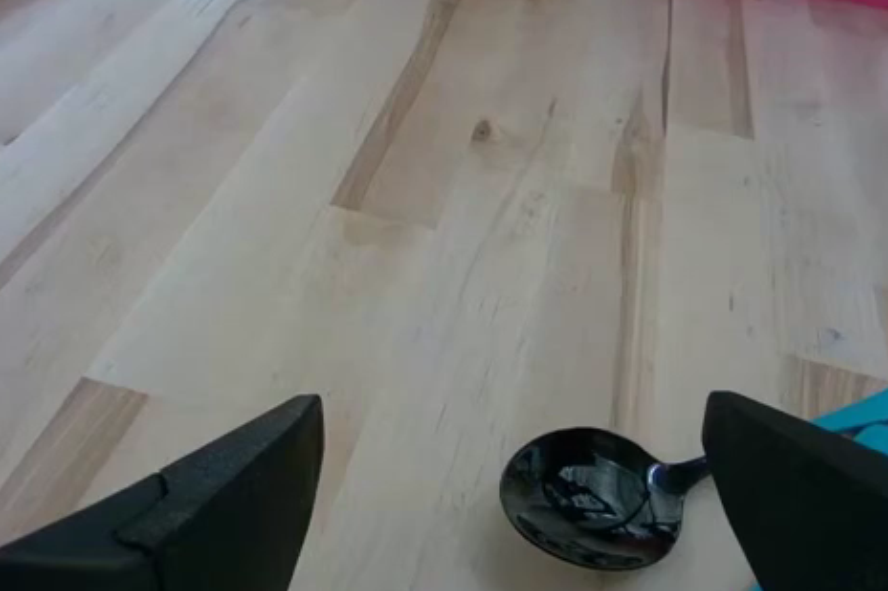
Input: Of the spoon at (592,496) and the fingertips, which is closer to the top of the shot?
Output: the fingertips
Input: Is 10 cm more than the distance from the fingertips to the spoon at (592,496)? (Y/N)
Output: Y
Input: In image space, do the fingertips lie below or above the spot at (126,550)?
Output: above
